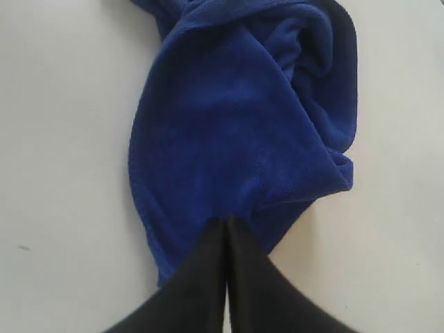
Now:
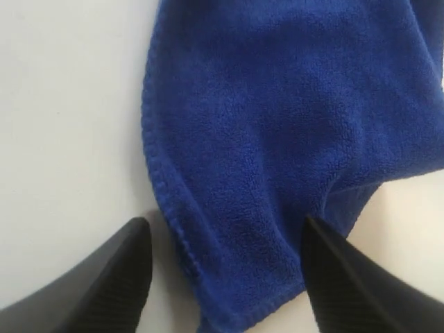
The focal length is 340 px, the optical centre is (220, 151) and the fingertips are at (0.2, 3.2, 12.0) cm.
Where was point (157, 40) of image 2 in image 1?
[138, 119]
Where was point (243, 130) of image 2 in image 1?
[194, 168]
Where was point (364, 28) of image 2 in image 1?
[268, 107]
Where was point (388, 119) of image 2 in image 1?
[287, 161]
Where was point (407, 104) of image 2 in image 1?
[299, 151]
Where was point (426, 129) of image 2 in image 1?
[312, 166]
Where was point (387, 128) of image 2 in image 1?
[286, 167]
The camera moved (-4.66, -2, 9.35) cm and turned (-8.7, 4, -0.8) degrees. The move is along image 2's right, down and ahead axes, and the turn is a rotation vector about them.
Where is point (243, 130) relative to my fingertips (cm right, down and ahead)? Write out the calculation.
Match in image 1: (194, 168)
Lens distortion: small
Without the rotation = (194, 168) rotated by (8.7, -4, 0.8) degrees = (170, 116)
Parallax in x = 170 − 243 = -73 px
Pixels from centre = 170 − 220 = -50 px
Depth = (focal length × move right − pixels from centre × move ahead) ÷ parallax = (340 × (-4.66) − (-50) × 9.35) ÷ (-73) = (-1584.4 − (-467.5)) ÷ (-73) = -1116.9 ÷ (-73) = 15.3 cm
Right of the camera = (x − centre x) × depth ÷ focal length = (243 − 220) × 15.3 ÷ 340 = 1.0 cm
Down from the camera = (y − centre y) × depth ÷ focal length = (130 − 151) × 15.3 ÷ 340 = -0.9 cm
Offset = (right, down, depth) − fingertips = (1.0, -0.9, 15.3) − (0.2, 3.2, 12.0) = (0.8, -4.1, 3.3) cm
Between the fingers? no
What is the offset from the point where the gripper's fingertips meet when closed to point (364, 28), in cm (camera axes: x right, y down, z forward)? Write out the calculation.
Match in image 1: (268, 107)
Lens distortion: small
Without the rotation = (268, 107) rotated by (8.7, -4, 0.8) degrees = (246, 54)
Parallax in x = 246 − 364 = -118 px
Pixels from centre = 246 − 220 = 26 px
Depth = (focal length × move right − pixels from centre × move ahead) ÷ parallax = (340 × (-4.66) − 26 × 9.35) ÷ (-118) = (-1584.4 − 243.1) ÷ (-118) = -1827.5 ÷ (-118) = 15.5 cm
Right of the camera = (x − centre x) × depth ÷ focal length = (364 − 220) × 15.5 ÷ 340 = 6.6 cm
Down from the camera = (y − centre y) × depth ÷ focal length = (28 − 151) × 15.5 ÷ 340 = -5.6 cm
Offset = (right, down, depth) − fingertips = (6.6, -5.6, 15.5) − (0.2, 3.2, 12.0) = (6.4, -8.8, 3.5) cm
Between the fingers? no
